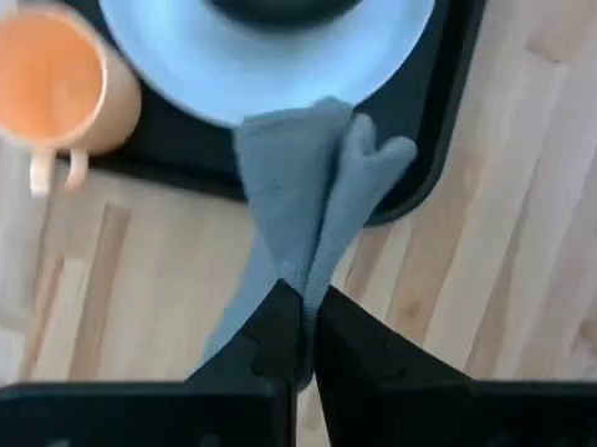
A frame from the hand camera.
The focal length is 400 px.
Operator: Guess how far the point at 525,364 is from the lens. A rough figure will do. Don't use digits.
Robot: thirty-nine centimetres
Operator: Depth to the point at 539,121, please. A rough figure will do. Don't use digits.
Robot: thirty-six centimetres
Operator: What is the distance between the point at 486,210 and the point at 525,364, measured point to point? A rough figure will do. Don't use digits.
Robot: fifteen centimetres
Operator: i need the depth for the point at 592,127
A rough figure will do. Don't use digits.
Robot: thirty-seven centimetres
Operator: What's the as-the-crow-flies distance from the point at 592,127 to the point at 524,292? A rough figure will do. Don't use digits.
Robot: sixteen centimetres
Operator: Depth-wise, which is further back, the point at 524,373 or the point at 71,235?
Robot: the point at 524,373
Operator: How far from the camera would you say the point at 486,210 is? A rough figure will do. Don't use digits.
Robot: thirty-seven centimetres
